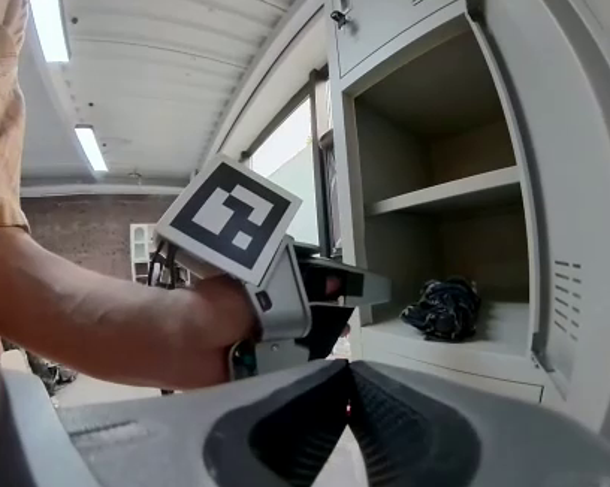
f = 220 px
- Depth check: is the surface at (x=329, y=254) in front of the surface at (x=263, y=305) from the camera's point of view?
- no
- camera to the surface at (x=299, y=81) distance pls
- 6.0ft
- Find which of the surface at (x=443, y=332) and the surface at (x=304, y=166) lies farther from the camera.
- the surface at (x=304, y=166)
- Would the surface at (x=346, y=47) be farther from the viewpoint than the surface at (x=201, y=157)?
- no
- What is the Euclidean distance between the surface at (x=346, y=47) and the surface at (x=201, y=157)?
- 13.6ft
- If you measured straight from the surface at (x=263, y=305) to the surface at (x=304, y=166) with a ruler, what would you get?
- 6.5ft
